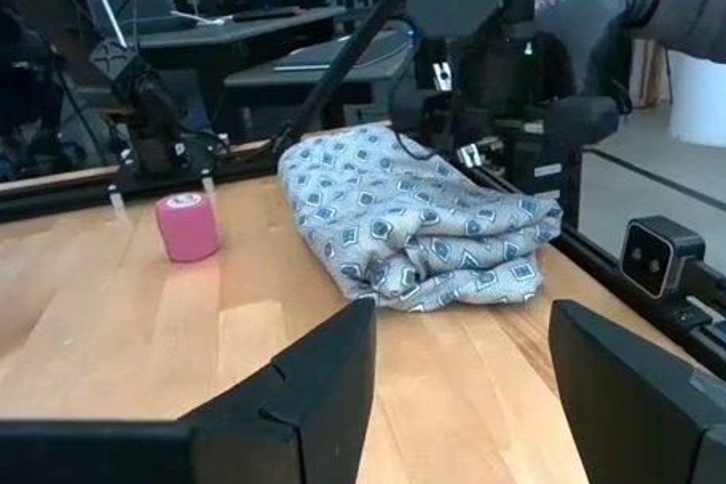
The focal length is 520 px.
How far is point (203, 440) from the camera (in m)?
0.036
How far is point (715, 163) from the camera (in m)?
2.719
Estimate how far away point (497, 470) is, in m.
0.255
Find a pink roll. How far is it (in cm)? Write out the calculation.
Pixel: (185, 216)
Opposite edges: (180, 193), (194, 261)
Apparent span = √((194 - 180)² + (261 - 193)²) = 69 px
Real span ≈ 6.2 cm
Distance = focal length × real span / apparent span = 520 × 6.2 / 69 = 46.7 cm
